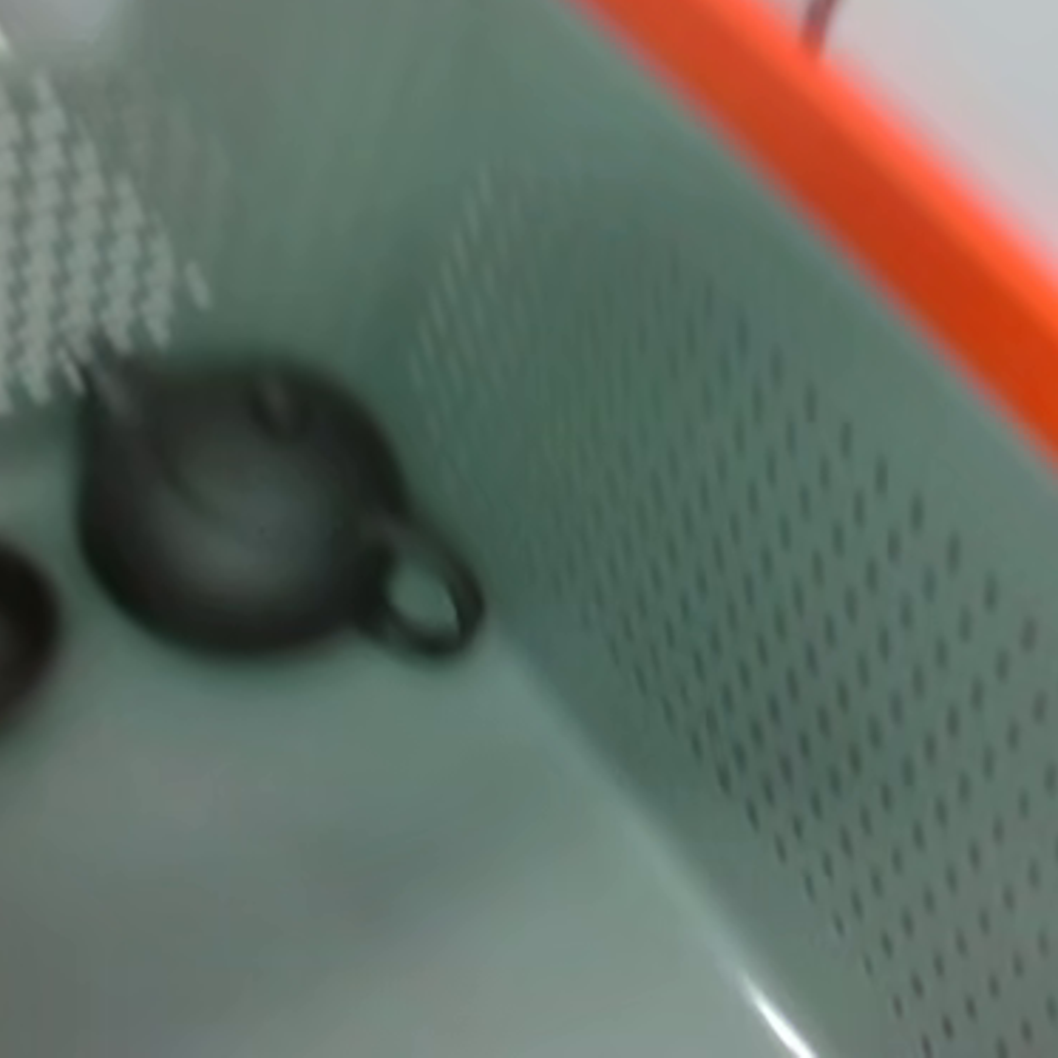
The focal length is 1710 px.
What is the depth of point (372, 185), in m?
0.406
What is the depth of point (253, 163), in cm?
40.0
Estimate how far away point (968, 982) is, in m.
0.348
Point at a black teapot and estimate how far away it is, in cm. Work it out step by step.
Pixel: (245, 520)
Edges: (79, 502), (406, 511)
Size in pixels = √((406 - 79)² + (511 - 502)²) = 327 px
Actual size ≈ 7.6 cm
Distance from the camera = focal length · actual size / size in pixels = 1710 · 7.6 / 327 = 39.7 cm
